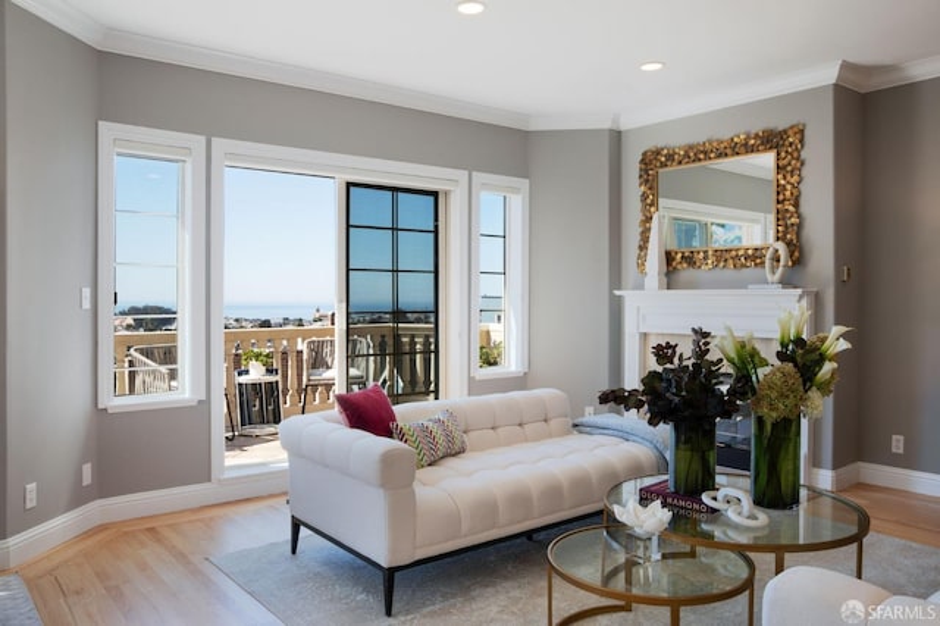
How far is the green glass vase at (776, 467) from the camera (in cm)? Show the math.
Edges: (777, 420), (776, 509)
Real size ≈ 34.5 cm
Size in the image = √((777 - 776)² + (509 - 420)²) = 89 px
Focal length ≈ 720 px
Depth = focal length · real size / size in the image = 720 · 34.5 / 89 = 279.1 cm
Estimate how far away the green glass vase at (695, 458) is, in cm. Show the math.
Edges: (695, 420), (694, 496)
Real size ≈ 30.7 cm
Size in the image = √((695 - 694)² + (496 - 420)²) = 76 px
Depth = focal length · real size / size in the image = 720 · 30.7 / 76 = 290.8 cm
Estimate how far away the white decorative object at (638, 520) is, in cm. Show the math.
Edges: (612, 511), (672, 512)
Real size ≈ 20.3 cm
Size in the image = √((672 - 612)² + (512 - 511)²) = 60 px
Depth = focal length · real size / size in the image = 720 · 20.3 / 60 = 243.6 cm
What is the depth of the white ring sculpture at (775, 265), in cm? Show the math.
Edges: (777, 240), (776, 285)
Real size ≈ 29.4 cm
Size in the image = √((777 - 776)² + (285 - 240)²) = 45 px
Depth = focal length · real size / size in the image = 720 · 29.4 / 45 = 470.4 cm
